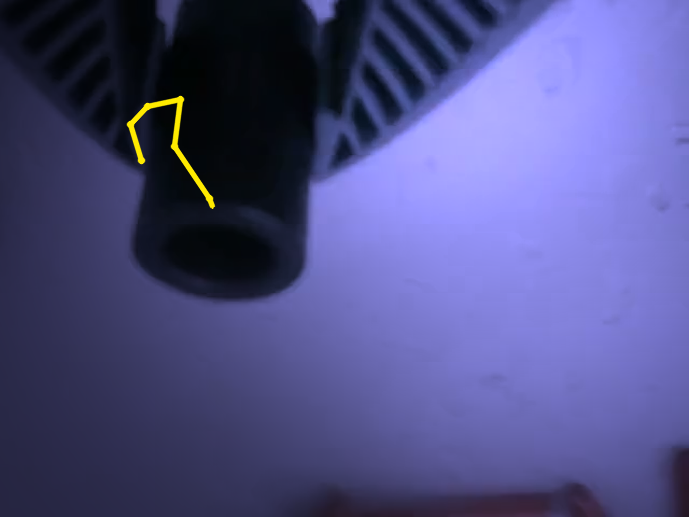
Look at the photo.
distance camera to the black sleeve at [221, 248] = 114 mm
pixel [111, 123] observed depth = 113 mm
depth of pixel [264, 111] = 106 mm
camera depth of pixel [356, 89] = 100 mm
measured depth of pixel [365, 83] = 99 mm
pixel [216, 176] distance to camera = 98 mm
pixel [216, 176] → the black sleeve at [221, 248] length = 22 mm
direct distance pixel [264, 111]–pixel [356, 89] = 21 mm
